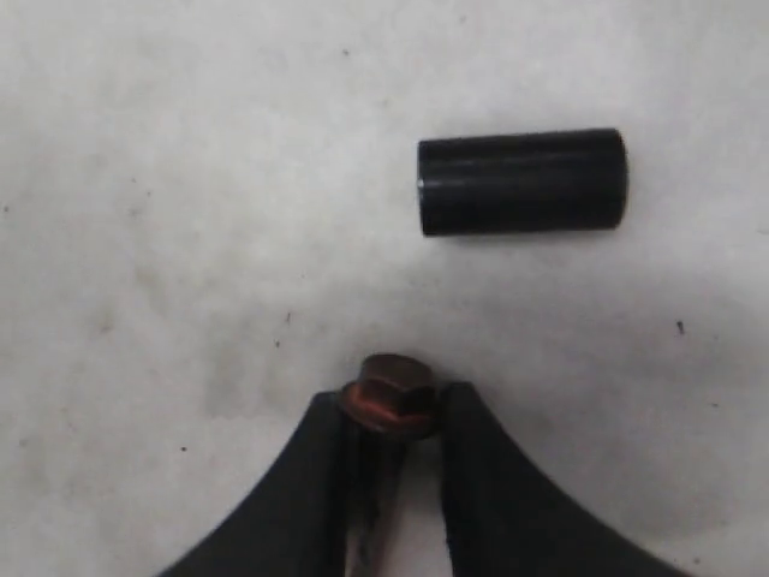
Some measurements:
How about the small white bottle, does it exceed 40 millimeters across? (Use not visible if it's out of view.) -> not visible
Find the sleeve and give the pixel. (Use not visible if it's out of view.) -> (x=523, y=180)
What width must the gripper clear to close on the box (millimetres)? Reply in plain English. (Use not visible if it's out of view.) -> not visible
